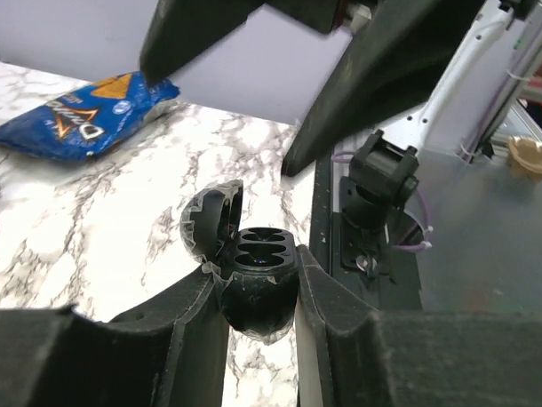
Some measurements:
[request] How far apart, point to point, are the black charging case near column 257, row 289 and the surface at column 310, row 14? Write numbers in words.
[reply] One hundred thirty-six millimetres.
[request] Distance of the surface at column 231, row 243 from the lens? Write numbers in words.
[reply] One hundred twenty-two millimetres.
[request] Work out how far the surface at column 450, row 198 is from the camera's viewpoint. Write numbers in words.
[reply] Six hundred thirty-two millimetres.
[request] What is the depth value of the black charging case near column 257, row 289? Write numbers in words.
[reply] Ninety-six millimetres.
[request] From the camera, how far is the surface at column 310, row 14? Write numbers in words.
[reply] One hundred sixty-seven millimetres.
